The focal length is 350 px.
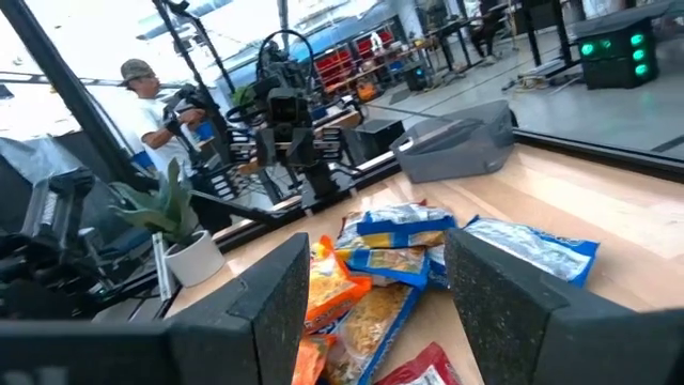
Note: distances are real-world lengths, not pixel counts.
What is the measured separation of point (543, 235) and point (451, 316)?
12.4cm

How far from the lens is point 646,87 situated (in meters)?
2.60

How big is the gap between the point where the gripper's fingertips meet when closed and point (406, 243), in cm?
26.9

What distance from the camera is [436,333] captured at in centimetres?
32.2

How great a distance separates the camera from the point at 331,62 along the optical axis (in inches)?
174.27

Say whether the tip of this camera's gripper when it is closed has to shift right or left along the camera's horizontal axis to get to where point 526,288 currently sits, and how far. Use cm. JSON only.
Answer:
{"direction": "right", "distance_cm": 2.6}

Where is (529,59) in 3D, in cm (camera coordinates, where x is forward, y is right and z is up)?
(416.2, 227.9, 162.2)

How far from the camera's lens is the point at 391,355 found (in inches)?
12.55

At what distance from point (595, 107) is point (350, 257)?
308.6 cm

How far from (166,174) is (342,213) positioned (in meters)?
0.35

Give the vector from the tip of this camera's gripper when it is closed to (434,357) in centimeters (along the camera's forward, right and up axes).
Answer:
(18.1, 6.8, -11.9)

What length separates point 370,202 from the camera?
671mm

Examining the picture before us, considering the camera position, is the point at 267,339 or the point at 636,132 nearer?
the point at 267,339

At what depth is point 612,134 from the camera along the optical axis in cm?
216.2

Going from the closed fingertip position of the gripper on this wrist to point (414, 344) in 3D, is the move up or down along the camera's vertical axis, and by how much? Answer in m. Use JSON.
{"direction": "down", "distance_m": 0.121}

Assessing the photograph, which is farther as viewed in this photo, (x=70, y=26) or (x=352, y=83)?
(x=352, y=83)

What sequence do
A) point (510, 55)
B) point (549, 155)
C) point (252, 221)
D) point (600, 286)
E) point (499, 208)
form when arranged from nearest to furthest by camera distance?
point (600, 286)
point (499, 208)
point (549, 155)
point (252, 221)
point (510, 55)

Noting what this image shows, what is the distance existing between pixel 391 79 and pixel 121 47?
3.12m

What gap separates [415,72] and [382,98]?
0.55 metres

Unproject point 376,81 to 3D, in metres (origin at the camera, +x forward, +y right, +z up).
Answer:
(4.613, 0.477, 1.485)

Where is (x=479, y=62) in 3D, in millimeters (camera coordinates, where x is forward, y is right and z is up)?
(4649, 1863, 1763)

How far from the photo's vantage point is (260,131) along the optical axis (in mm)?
524

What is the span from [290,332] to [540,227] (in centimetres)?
39.2

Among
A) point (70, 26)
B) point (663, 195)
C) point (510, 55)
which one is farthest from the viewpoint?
point (510, 55)

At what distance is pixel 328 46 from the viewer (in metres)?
4.36

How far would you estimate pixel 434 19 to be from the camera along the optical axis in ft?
14.73

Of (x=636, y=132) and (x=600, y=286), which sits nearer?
(x=600, y=286)
